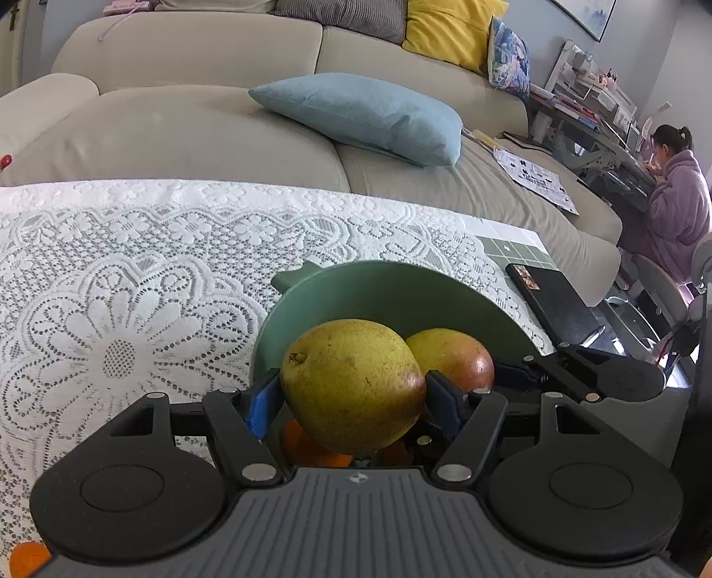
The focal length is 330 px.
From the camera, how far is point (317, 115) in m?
0.59

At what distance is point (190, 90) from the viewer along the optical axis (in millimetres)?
670

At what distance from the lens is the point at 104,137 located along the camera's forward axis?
1.359ft

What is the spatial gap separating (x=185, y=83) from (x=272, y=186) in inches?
30.23

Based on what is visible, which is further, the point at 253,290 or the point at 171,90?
the point at 171,90

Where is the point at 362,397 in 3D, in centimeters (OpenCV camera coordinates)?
(0.1, 3.6, 11.5)

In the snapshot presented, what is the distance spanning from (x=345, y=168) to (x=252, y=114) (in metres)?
0.23

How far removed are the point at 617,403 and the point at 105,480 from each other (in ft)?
0.62

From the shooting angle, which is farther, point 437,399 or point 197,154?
point 197,154

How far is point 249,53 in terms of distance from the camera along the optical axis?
80.9 cm

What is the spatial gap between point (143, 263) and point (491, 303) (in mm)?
309

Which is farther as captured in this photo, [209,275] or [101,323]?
[209,275]

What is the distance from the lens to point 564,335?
1.200 ft

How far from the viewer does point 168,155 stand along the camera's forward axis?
42.3cm

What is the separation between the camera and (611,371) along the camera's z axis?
138mm

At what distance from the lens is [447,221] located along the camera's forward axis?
1.674 feet

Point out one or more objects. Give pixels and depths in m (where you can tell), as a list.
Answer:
- green bowl [392, 289]: 0.242 m
- loose orange [27, 558]
- yellow-green pear [352, 383]: 0.116 m
- beige sofa [200, 134]: 0.487 m
- blue cushion [370, 116]: 0.572 m
- mango [454, 356]: 0.174 m

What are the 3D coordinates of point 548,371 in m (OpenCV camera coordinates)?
(0.108, 0.042, 0.163)
